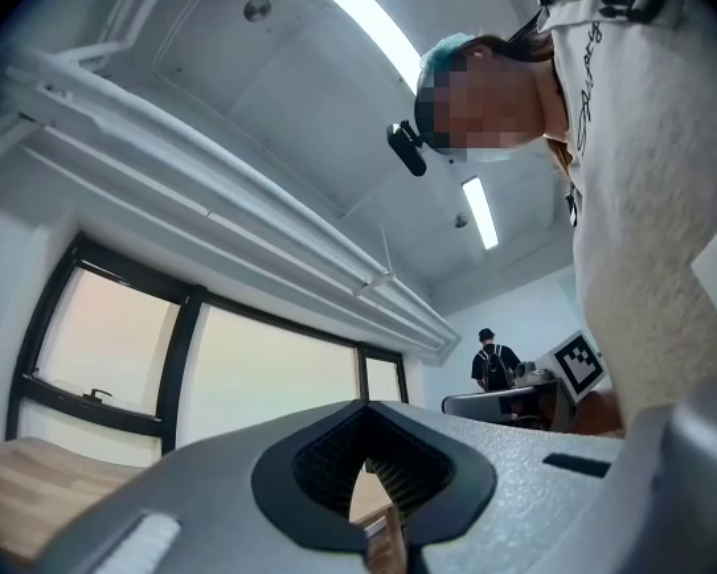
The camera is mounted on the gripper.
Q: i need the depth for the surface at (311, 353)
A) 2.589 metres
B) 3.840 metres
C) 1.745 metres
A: C) 1.745 metres
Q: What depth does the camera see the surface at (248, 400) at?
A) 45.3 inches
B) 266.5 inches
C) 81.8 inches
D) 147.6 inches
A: A) 45.3 inches
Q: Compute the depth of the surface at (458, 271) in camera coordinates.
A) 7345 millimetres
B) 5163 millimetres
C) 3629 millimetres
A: C) 3629 millimetres
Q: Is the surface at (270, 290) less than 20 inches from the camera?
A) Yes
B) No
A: B) No
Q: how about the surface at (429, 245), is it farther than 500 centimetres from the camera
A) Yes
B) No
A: B) No
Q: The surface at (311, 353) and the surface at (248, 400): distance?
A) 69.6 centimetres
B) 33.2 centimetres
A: A) 69.6 centimetres
